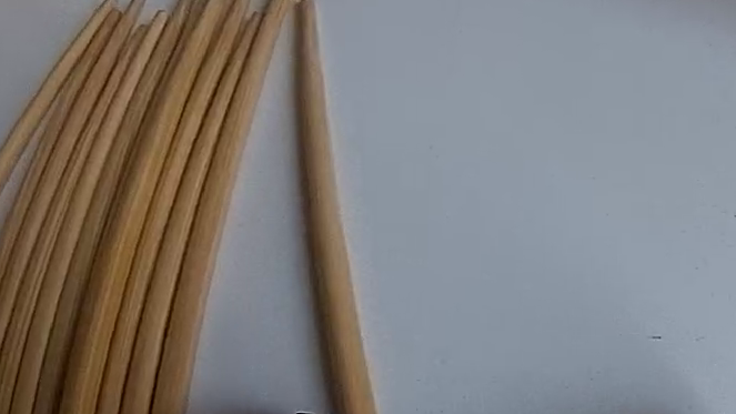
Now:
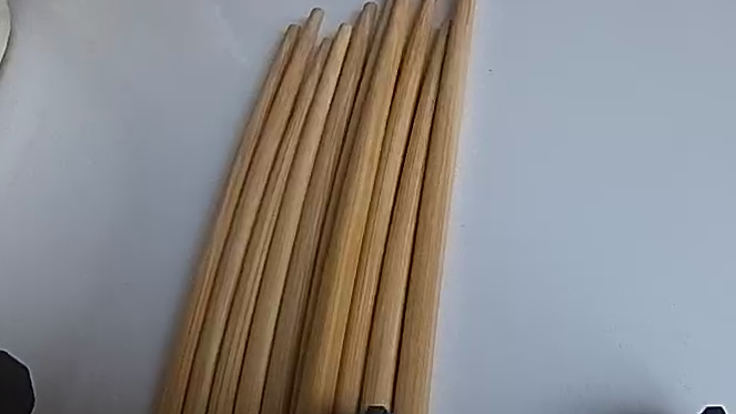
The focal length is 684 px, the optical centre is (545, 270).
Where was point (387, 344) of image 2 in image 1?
[150, 351]
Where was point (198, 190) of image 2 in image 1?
[4, 176]
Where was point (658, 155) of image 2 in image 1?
[446, 164]
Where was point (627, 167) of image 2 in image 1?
[411, 174]
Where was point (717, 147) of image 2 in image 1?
[509, 157]
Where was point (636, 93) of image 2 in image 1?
[434, 97]
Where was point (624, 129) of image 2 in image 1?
[415, 134]
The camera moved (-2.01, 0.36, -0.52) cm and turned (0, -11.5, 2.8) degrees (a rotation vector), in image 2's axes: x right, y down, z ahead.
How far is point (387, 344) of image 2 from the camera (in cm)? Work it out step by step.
In image 1: (150, 351)
Lens distortion: too large to triangulate
Depth by eye ≈ 13.9 cm
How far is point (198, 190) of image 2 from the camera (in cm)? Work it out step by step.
In image 1: (4, 176)
Lens distortion: too large to triangulate
Depth by eye ≈ 17.5 cm
